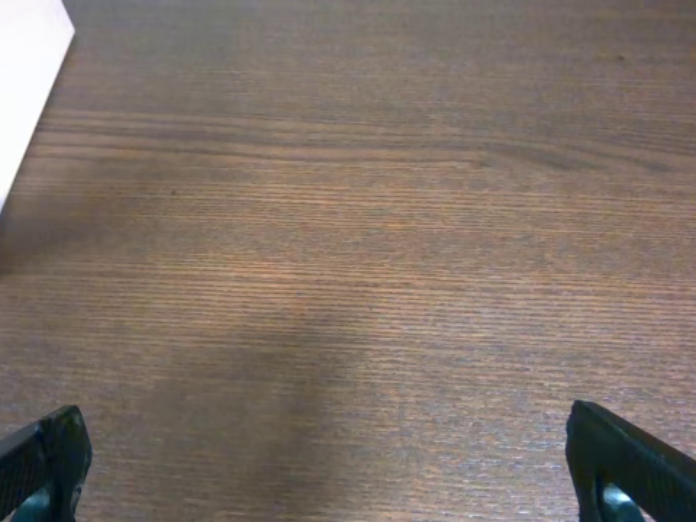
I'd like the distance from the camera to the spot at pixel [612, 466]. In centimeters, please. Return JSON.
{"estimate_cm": 8.2}
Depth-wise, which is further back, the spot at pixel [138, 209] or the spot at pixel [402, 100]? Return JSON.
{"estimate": "spot at pixel [402, 100]"}
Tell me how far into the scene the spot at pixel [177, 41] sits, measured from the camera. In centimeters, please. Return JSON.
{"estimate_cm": 29.5}
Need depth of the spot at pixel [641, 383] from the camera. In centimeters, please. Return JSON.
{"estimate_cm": 20.0}
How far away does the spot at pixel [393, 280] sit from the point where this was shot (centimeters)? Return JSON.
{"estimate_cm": 21.7}
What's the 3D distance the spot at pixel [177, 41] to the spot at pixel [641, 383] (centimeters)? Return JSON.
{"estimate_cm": 31.4}
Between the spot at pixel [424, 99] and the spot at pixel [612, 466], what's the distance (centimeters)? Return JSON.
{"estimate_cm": 23.6}
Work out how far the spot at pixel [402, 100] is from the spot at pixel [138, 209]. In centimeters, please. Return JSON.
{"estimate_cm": 16.0}
